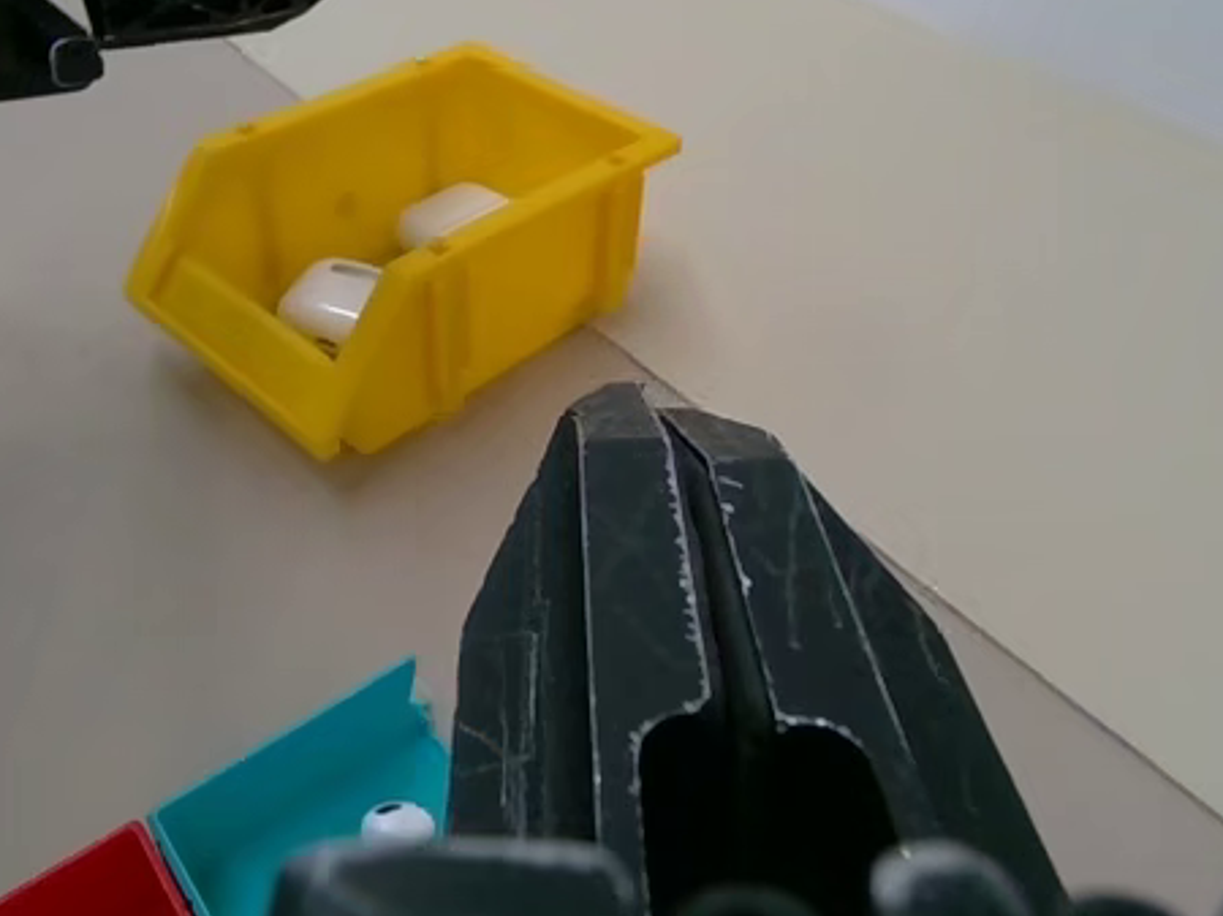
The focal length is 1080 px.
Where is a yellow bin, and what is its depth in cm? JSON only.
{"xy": [308, 183], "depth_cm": 41.8}
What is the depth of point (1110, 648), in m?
0.328
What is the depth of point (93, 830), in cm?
26.3
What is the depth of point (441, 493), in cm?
36.0
